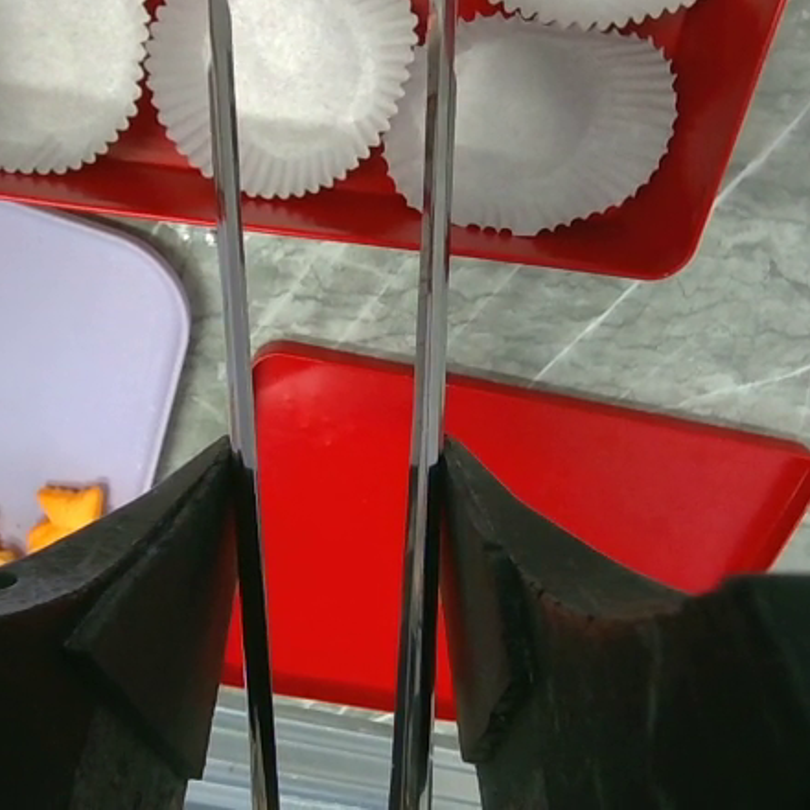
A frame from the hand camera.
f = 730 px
**Suppose the red lid near (x=590, y=497) stays put and the white cups near (x=15, y=46) is blown toward it. Would the white cups near (x=15, y=46) drift to the right in the photo?**
yes

**If you spun the picture half a turn, which of the white cups near (x=15, y=46) or the red lid near (x=590, y=497) would sit higher in the frame?**
the red lid

**Turn the image a quarter turn counterclockwise. Which of the red lid near (x=590, y=497) or the white cups near (x=15, y=46) would then be further right?**
the red lid

**If my eyes are on the white cups near (x=15, y=46) and I'm where the camera is, should I glance left or right to spot the red lid near (x=590, y=497)?**
right

